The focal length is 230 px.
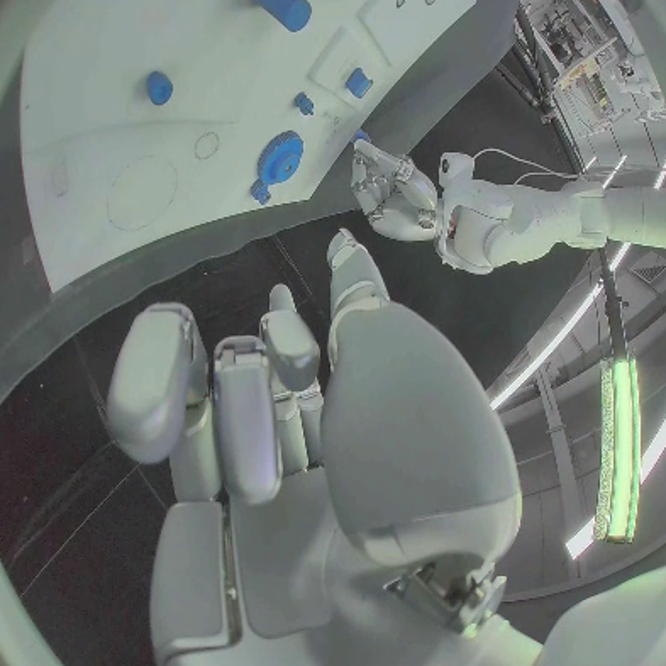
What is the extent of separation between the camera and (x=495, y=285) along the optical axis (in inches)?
38.41

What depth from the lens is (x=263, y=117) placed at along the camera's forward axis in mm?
179

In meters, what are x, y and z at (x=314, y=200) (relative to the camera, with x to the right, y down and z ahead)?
(-0.041, -0.220, 0.446)

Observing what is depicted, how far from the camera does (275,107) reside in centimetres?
17.8

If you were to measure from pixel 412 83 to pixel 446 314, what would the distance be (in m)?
0.911

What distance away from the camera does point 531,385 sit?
2.199 metres

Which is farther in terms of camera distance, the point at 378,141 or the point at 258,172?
the point at 378,141

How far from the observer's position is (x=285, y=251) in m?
0.786

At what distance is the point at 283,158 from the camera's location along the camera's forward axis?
0.233m

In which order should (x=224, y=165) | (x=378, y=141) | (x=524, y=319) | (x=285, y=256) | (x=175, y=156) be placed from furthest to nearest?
1. (x=524, y=319)
2. (x=285, y=256)
3. (x=378, y=141)
4. (x=224, y=165)
5. (x=175, y=156)

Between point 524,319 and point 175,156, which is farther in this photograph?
point 524,319

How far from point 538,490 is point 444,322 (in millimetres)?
2632

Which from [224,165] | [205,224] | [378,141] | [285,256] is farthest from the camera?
[285,256]

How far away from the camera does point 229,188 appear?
0.229 m

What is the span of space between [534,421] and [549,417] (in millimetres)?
361

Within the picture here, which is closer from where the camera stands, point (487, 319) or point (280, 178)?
point (280, 178)

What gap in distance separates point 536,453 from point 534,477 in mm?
262

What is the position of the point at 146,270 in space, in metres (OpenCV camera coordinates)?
(-0.217, -0.057, 0.212)

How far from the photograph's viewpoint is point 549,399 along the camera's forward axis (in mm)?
1881

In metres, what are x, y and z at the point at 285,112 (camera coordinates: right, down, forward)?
(-0.052, -0.183, 0.193)

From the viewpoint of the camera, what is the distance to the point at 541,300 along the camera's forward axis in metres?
0.972

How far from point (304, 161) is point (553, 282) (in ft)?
4.800

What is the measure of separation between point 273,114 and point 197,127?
8.2cm
